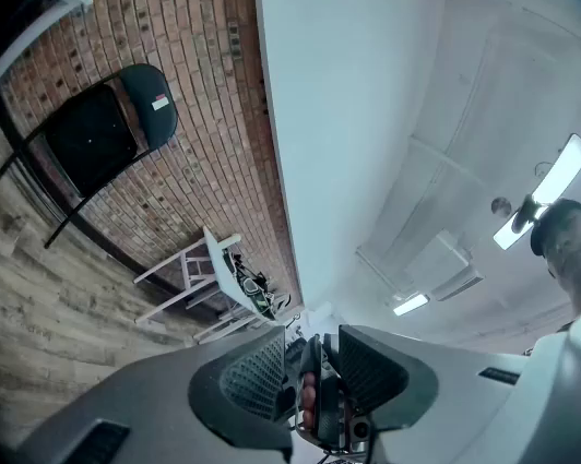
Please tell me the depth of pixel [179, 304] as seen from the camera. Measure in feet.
5.0 feet

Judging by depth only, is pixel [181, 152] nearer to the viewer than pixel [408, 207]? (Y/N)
Y

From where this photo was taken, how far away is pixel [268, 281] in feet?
7.7 feet

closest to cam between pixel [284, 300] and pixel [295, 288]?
Pixel [284, 300]

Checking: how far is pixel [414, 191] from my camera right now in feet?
6.0 feet

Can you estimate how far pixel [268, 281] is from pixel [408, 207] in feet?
7.6 feet

